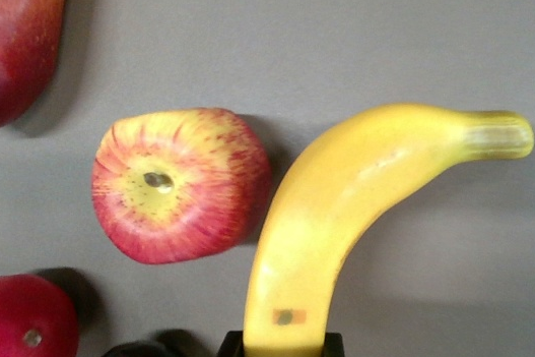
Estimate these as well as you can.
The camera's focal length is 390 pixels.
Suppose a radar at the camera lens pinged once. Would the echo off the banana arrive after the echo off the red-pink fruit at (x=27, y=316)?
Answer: no
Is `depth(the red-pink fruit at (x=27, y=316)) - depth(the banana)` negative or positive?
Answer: positive
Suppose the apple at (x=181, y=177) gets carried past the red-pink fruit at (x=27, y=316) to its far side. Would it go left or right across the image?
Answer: left
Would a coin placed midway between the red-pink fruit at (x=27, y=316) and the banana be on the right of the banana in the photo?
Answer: no
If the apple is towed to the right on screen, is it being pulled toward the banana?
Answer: yes
